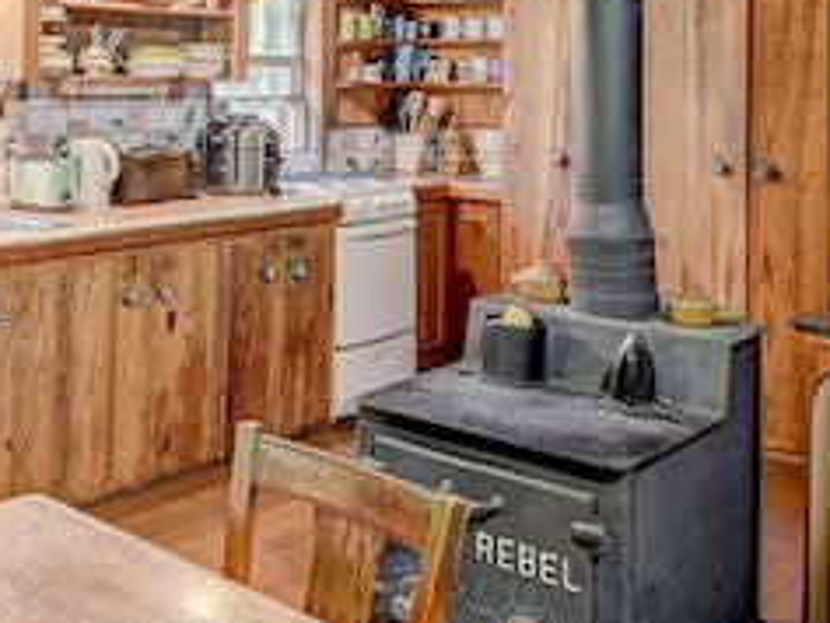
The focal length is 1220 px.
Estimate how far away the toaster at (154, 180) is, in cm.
458.6
